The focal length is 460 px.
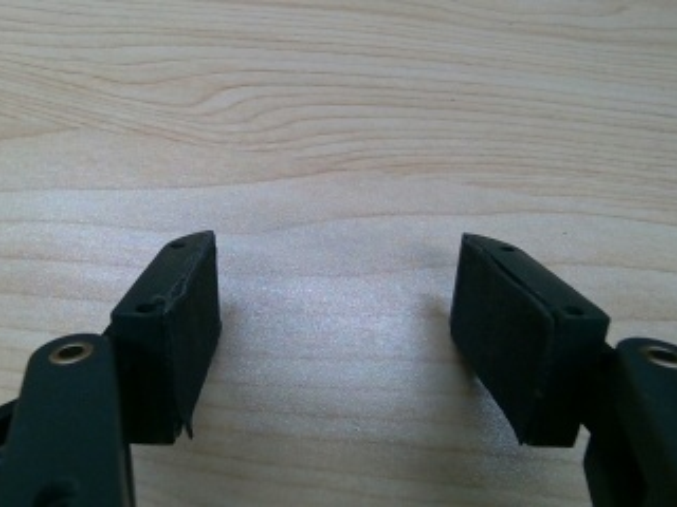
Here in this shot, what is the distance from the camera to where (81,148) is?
12.8 centimetres

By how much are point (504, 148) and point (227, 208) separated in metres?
0.083

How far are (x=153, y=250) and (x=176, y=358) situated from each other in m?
0.054

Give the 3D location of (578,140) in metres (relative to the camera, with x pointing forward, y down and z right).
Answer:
(0.143, -0.034, 0.071)

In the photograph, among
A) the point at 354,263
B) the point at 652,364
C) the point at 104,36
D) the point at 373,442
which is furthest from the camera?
the point at 104,36

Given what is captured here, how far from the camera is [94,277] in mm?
108

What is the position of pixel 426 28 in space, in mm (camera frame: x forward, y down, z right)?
(165, -79, 31)

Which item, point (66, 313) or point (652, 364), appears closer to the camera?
point (652, 364)

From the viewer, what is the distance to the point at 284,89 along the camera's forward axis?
14.5 centimetres

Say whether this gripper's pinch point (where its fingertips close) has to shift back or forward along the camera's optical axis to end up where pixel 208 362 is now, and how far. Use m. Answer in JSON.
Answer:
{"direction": "back", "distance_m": 0.028}

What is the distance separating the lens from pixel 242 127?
0.135 m

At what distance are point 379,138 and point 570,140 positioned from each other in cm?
5.7

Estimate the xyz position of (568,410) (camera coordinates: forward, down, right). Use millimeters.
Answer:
(71, 23, 34)

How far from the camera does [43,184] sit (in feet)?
0.395

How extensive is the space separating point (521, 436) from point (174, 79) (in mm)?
137

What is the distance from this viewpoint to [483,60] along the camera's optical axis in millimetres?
158

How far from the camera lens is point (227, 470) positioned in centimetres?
9.1

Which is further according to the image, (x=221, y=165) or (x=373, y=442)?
(x=221, y=165)

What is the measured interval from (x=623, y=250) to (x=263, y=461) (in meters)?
0.104

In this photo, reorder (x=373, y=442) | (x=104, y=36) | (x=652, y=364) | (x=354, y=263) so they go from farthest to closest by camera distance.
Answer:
(x=104, y=36), (x=354, y=263), (x=373, y=442), (x=652, y=364)

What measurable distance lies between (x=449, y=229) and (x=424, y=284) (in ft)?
0.060

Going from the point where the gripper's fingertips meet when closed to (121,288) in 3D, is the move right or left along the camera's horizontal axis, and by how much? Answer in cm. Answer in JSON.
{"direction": "left", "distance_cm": 5.2}

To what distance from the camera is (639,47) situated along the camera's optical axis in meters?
0.167

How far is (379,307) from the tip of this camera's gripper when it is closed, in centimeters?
1.2

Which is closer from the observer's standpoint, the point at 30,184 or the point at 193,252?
the point at 193,252

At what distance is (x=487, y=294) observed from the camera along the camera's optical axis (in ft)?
0.270

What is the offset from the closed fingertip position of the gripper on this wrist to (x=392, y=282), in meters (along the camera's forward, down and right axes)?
(0.002, 0.001, 0.014)
